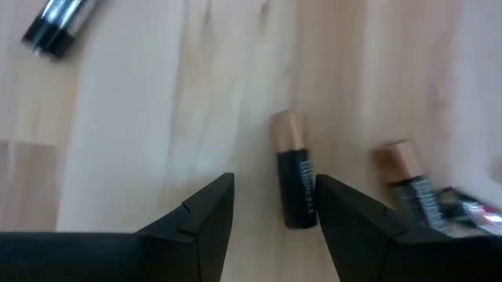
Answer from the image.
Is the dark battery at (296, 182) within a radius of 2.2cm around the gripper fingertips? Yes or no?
yes
